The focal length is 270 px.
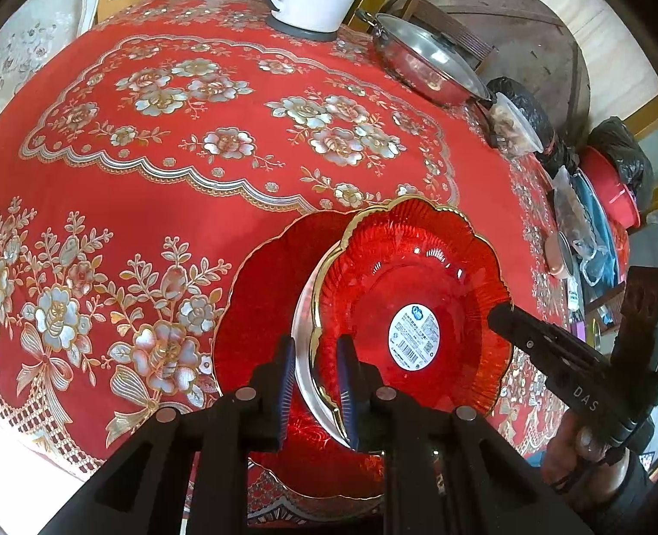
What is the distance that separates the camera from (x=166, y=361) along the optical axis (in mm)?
151

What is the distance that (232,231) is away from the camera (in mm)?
198

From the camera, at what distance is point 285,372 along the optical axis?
9.0 centimetres

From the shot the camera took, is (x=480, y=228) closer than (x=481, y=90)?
Yes

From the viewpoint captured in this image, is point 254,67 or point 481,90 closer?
point 254,67

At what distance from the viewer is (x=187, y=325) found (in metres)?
0.165

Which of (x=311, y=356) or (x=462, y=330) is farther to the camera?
(x=462, y=330)

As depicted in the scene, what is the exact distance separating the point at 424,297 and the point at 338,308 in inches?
2.75

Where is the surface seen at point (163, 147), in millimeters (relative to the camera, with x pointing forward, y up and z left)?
(192, 112, 150)

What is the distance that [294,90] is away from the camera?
0.904 ft

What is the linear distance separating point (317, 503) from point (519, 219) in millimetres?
539

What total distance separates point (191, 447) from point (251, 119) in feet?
0.906

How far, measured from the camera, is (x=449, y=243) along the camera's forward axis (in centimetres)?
17.7

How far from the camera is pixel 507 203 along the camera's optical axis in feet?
1.325

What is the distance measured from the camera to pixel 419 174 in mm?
309

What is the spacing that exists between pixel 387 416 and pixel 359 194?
0.222m

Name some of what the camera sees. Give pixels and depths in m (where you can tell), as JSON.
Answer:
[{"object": "white dish", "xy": [303, 362], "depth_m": 0.111}, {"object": "flat red plate", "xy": [259, 319], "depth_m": 0.143}, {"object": "red glass bowl", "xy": [414, 284]}, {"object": "red basin", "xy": [608, 190]}]

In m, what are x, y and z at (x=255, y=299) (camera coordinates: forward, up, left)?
(0.144, -0.018, 0.041)
